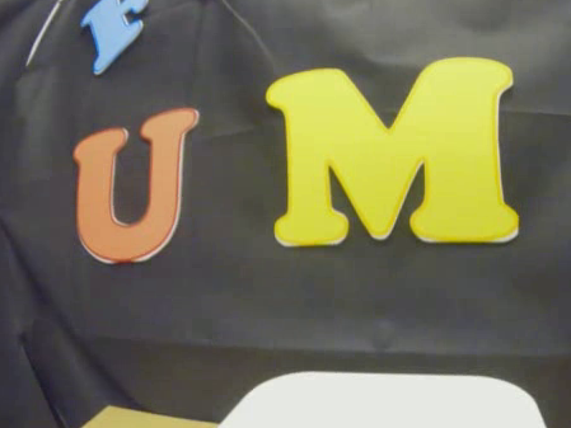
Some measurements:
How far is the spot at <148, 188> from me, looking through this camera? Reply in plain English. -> The range from the camera to the spot at <148, 188> is 69.4 cm.
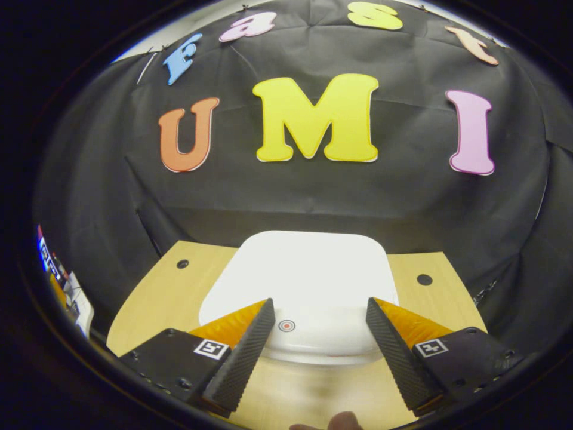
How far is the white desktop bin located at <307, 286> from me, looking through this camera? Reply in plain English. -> The range from the camera to the white desktop bin located at <307, 286> is 18.6 cm.
